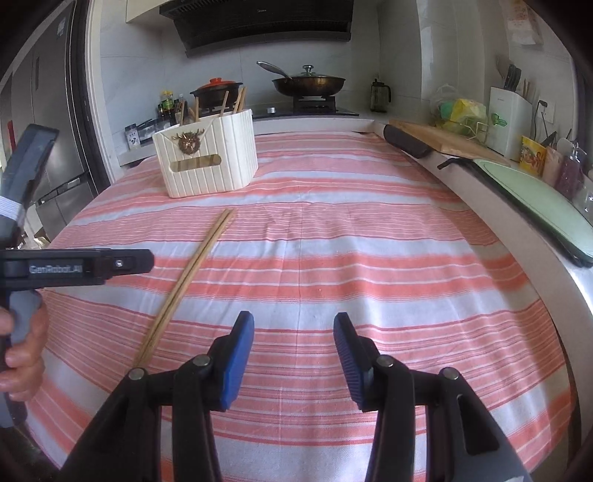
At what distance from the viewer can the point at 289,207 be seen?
0.300 m

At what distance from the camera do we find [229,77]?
960 mm

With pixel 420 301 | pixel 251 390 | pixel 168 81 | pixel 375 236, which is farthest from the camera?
pixel 168 81

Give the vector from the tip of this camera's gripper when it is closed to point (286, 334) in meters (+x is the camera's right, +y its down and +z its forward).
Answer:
(-0.006, 0.020, 0.030)

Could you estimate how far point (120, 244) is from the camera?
0.881 feet

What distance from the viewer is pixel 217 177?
1.103 ft

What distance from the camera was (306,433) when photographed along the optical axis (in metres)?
0.102

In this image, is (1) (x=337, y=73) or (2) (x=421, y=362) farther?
(1) (x=337, y=73)

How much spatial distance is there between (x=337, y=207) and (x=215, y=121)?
0.709 feet

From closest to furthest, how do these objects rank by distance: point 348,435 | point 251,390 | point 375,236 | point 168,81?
point 348,435, point 251,390, point 375,236, point 168,81

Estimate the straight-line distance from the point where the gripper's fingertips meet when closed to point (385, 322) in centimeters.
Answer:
7.7

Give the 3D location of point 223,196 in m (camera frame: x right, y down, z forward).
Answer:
(-0.110, -0.095, 0.339)

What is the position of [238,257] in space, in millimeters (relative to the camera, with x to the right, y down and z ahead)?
(-55, 1, 228)

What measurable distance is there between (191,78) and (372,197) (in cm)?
134.7

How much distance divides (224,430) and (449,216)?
34.6cm

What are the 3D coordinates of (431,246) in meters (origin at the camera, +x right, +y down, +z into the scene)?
(0.155, -0.012, 0.219)

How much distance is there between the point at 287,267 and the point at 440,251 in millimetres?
168

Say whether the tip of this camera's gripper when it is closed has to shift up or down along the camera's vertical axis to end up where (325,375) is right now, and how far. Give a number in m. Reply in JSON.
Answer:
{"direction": "down", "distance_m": 0.040}

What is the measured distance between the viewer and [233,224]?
273 millimetres

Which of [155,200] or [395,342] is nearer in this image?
[395,342]

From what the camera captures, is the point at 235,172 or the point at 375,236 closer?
the point at 375,236

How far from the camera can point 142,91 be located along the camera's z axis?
0.738 m

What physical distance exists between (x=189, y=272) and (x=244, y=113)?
27.1 cm

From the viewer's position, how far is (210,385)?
0.063 meters

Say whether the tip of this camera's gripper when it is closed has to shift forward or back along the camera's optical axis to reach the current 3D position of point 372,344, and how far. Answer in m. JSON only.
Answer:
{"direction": "back", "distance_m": 0.046}

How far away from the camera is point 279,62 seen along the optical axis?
0.912m

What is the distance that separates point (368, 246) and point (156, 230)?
277 mm
